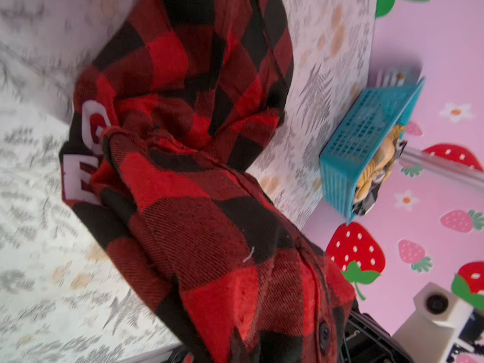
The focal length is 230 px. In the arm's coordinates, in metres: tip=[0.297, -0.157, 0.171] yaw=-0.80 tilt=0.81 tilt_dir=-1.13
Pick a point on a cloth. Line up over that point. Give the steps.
Cloth: at (181, 91)
Spot straight below the gripper: (74, 175)
Offset right in the image ≈ 0.094 m
Offset up in the image ≈ 0.045 m
Image right, in the arm's axes = (cos(yaw), sin(yaw)) = (cos(-0.80), sin(-0.80)) = (0.697, -0.717)
Image up, in the arm's axes = (-sin(yaw), cos(yaw)) = (0.717, 0.697)
Move = offset right × image right + offset up × image up = 0.094 × (0.697, -0.717) + 0.045 × (0.717, 0.697) = (0.098, -0.036) m
Goal = tip + move = (0.297, -0.157) + (0.098, -0.036) = (0.395, -0.193) m
Distance to move = √(0.098² + (-0.036)²) = 0.104 m
Lined up already (within 0.02 m)? 0.104 ≥ 0.02, so no
